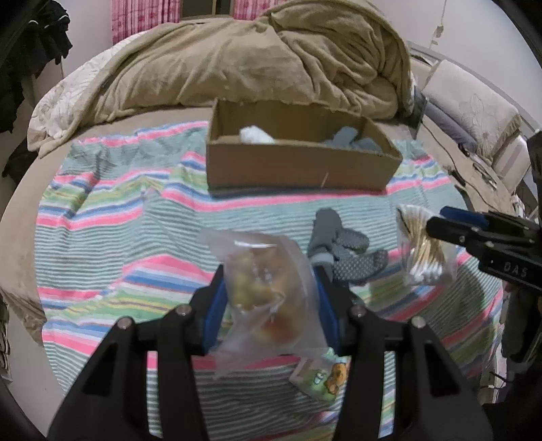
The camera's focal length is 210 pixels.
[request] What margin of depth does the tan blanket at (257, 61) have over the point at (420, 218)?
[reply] 9.0 inches
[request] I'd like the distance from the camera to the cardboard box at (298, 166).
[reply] 9.0 inches
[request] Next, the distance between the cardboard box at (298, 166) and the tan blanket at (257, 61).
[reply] 13.8 inches
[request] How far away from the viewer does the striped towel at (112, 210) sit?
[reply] 8.4 inches
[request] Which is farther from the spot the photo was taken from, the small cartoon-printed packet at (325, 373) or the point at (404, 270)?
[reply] the point at (404, 270)
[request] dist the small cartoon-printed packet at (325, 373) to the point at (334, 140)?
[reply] 11.8 inches
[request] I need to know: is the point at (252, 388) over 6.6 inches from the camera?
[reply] no
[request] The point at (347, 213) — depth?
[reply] 9.6 inches
